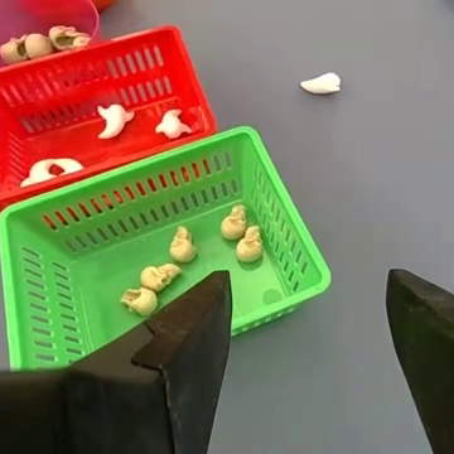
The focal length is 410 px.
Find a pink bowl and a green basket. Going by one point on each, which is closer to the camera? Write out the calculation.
Pink bowl: pixel (1, 19), depth ≈ 34.4 cm
Green basket: pixel (83, 235), depth ≈ 25.1 cm
Depths: 25.1 < 34.4
Answer: green basket
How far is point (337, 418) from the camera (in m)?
0.217
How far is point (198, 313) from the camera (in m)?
0.077
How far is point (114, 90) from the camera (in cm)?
31.1
